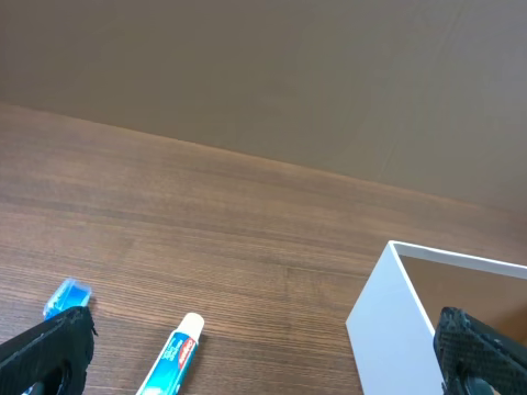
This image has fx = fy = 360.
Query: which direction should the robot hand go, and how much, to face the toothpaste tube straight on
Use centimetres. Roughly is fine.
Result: 6 cm left, 13 cm down
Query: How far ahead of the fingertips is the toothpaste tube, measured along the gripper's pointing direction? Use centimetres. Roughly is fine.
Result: about 10 cm
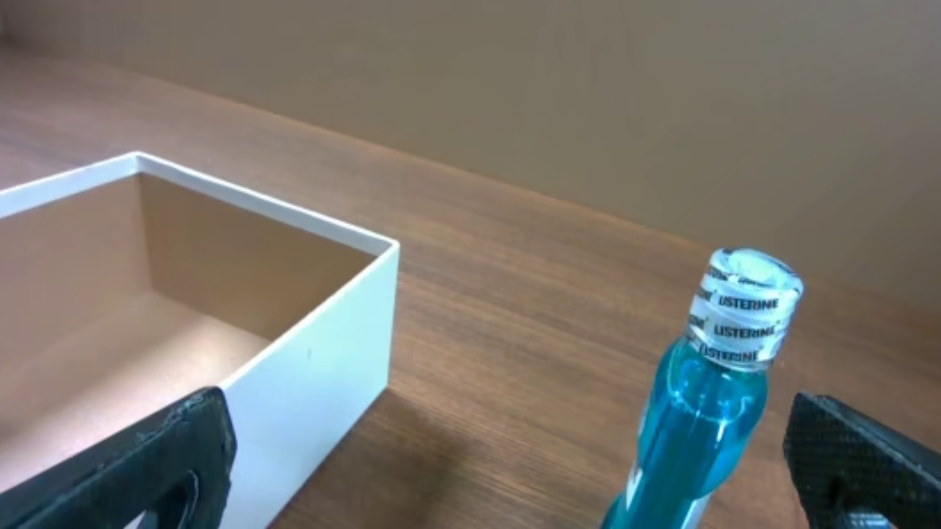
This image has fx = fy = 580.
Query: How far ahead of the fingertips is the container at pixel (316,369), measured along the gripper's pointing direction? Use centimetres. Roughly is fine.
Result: about 13 cm
